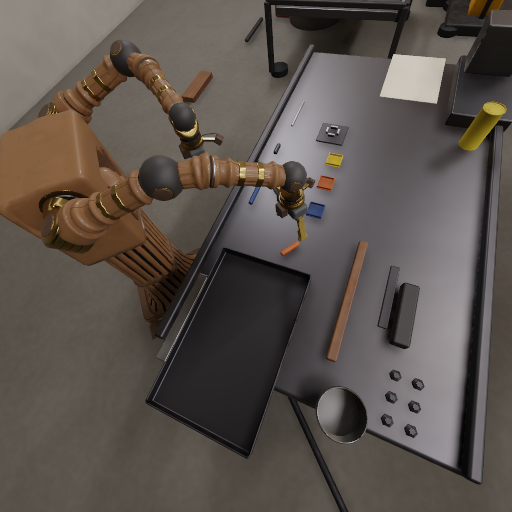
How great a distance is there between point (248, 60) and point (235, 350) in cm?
329.4

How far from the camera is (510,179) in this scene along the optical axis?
1.914 m

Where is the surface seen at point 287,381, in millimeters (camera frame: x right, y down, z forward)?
(94, 376, 791)

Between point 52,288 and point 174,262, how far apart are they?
135.1cm

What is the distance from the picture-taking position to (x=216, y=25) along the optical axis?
340.9 centimetres

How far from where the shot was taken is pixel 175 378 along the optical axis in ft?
2.719

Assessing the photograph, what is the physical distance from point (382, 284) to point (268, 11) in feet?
8.628

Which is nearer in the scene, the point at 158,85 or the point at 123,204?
the point at 123,204

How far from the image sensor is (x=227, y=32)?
3.299m

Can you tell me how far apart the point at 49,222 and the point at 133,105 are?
9.384ft

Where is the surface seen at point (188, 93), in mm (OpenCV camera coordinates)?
(-703, -1693, 2749)

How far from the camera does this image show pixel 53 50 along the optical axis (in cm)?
314.4

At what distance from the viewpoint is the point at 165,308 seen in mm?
1570

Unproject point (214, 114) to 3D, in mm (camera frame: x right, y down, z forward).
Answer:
(-416, -1417, 2644)

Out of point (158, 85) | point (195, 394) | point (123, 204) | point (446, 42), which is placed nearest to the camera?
point (123, 204)

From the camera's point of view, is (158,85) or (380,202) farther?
(380,202)

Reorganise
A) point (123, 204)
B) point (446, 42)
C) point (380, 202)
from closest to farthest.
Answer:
point (123, 204) < point (380, 202) < point (446, 42)

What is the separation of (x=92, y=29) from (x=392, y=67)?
4081 mm

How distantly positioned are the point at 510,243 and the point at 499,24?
1.285m

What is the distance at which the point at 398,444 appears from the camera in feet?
2.283

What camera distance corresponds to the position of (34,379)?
171.5 centimetres

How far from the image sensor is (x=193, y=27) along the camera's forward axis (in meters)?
3.461
